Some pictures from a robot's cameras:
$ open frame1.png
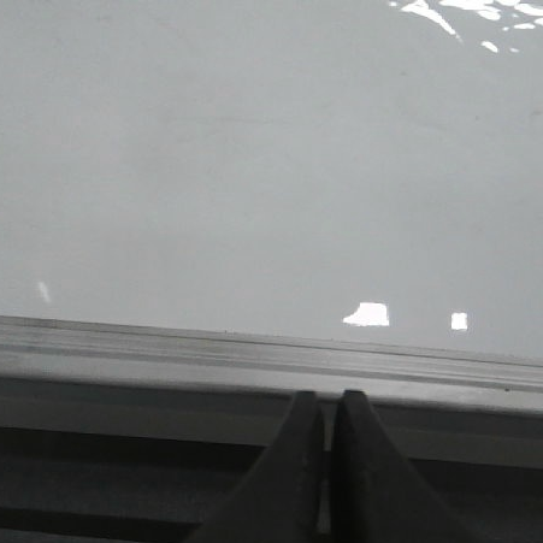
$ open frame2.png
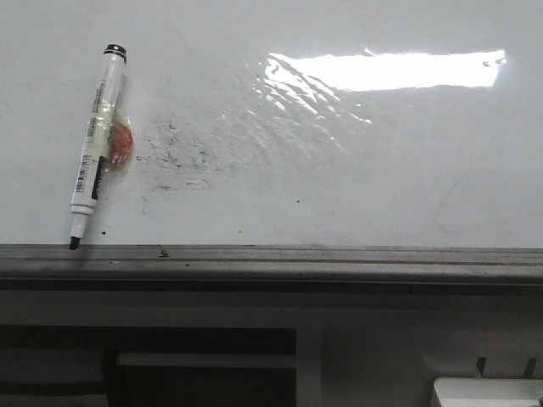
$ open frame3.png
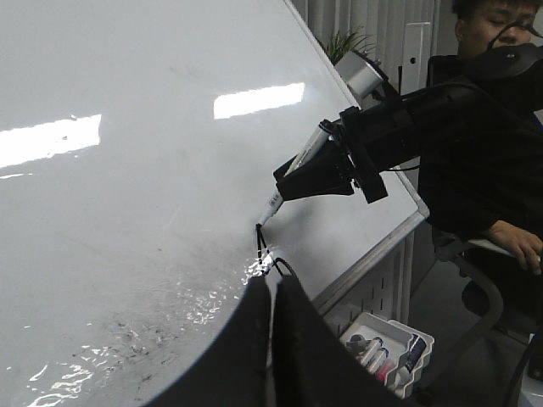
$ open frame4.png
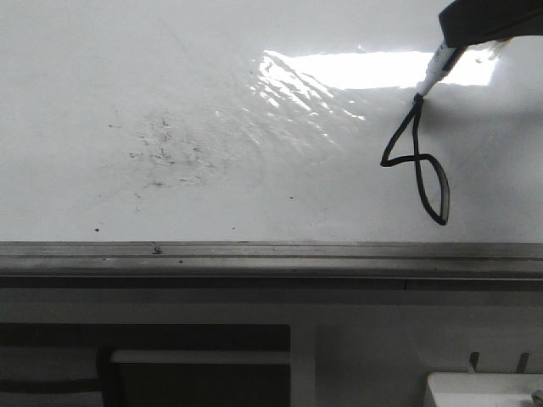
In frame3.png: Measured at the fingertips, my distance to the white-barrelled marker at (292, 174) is 29.8cm.
